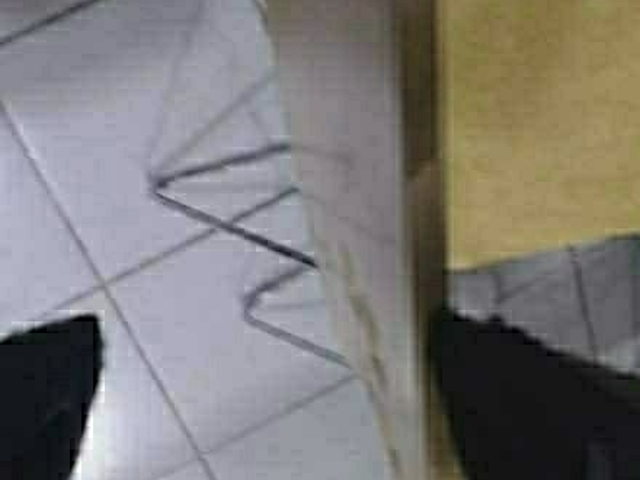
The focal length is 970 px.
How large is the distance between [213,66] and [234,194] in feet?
0.476

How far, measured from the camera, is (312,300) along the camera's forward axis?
1.171 metres

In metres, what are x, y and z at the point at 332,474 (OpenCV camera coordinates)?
(0.016, 0.310, 1.260)

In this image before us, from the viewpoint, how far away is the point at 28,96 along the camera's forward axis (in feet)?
3.112

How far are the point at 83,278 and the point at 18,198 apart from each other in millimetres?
117

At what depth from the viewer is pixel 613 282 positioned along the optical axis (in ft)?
4.118

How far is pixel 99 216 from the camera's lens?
1.025m

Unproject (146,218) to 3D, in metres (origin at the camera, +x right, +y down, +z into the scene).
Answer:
(-0.188, -0.023, 1.045)

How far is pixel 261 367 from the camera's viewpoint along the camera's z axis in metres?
1.179

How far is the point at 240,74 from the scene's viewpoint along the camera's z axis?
1.012m

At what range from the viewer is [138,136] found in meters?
1.005

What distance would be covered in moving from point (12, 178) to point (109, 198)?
4.02 inches

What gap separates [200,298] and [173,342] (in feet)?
0.204

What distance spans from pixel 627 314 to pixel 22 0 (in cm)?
83.8

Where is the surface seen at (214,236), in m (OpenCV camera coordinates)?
(-0.118, -0.004, 1.083)

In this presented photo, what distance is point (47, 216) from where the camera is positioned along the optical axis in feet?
3.301

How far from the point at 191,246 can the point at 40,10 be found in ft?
0.983

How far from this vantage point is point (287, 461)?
124.4 cm
